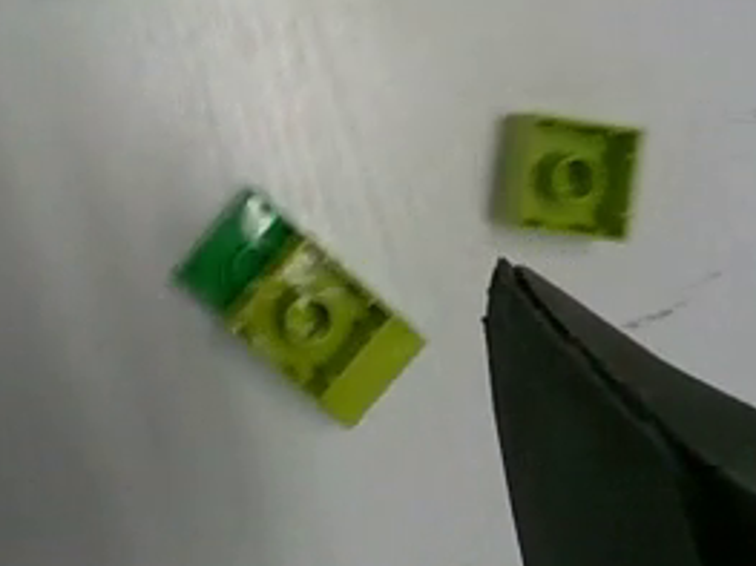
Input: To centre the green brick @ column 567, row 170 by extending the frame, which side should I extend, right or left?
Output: right
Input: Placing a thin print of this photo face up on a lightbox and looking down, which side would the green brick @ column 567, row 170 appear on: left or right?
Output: right
